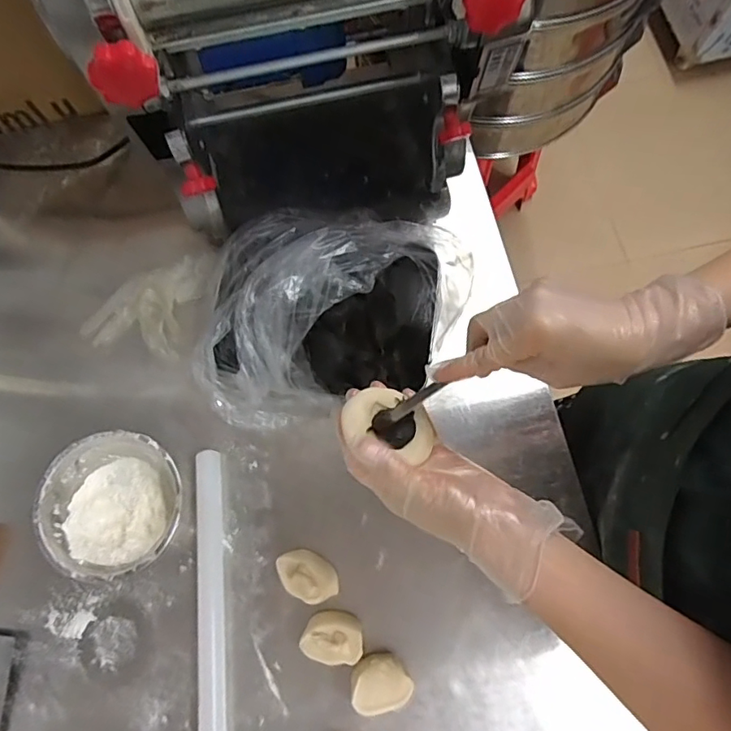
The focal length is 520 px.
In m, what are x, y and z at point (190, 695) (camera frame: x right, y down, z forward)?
(-0.178, 0.335, 0.524)

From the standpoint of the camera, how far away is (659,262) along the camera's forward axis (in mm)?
1441

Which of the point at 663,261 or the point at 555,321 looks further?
the point at 663,261

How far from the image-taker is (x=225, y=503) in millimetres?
578

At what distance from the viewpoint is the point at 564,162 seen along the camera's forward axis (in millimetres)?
1494

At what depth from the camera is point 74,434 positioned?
778 mm

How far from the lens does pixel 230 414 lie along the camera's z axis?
555 millimetres

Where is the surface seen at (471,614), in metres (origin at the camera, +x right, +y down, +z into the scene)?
(0.114, 0.268, 0.557)

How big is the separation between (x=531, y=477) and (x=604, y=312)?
27.1 centimetres

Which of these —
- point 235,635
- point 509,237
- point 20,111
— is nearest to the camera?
point 235,635

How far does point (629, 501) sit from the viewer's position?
491mm

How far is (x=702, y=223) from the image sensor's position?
1454 millimetres

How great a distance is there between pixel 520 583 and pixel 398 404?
6.12 inches

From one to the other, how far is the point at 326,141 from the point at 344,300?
0.27 metres

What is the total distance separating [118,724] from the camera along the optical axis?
20.65 inches

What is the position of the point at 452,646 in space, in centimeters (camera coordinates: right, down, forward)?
(9.2, 29.5, 54.1)

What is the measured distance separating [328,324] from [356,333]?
0.03 metres

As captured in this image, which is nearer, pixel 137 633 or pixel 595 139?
pixel 137 633

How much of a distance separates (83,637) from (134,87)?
1.742 feet

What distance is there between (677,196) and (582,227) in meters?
0.29

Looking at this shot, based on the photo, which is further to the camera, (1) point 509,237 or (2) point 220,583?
(1) point 509,237

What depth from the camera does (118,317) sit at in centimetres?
62.4

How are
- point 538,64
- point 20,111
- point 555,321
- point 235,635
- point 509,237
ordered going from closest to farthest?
point 555,321 → point 235,635 → point 20,111 → point 538,64 → point 509,237
